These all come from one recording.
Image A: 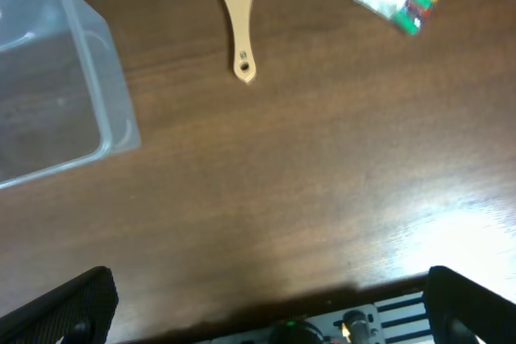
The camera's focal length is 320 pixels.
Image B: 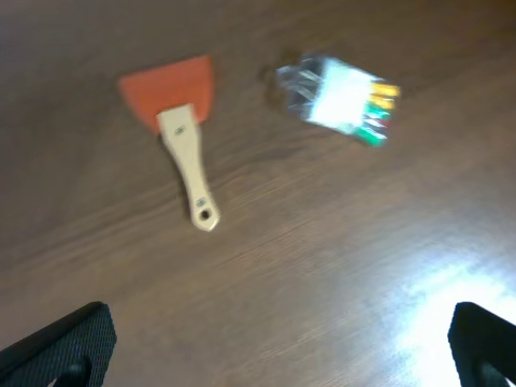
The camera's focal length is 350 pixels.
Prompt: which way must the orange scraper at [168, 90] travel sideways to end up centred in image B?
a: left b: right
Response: b: right

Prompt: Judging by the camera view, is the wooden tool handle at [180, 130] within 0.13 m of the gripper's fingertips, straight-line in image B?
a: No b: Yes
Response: a: No

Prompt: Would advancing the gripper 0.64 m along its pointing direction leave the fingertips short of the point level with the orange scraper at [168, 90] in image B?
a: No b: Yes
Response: a: No

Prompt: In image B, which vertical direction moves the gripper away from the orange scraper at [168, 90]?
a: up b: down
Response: b: down

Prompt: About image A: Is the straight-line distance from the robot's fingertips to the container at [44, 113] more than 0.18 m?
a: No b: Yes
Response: b: Yes

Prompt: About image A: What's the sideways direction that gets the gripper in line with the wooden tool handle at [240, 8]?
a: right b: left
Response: b: left

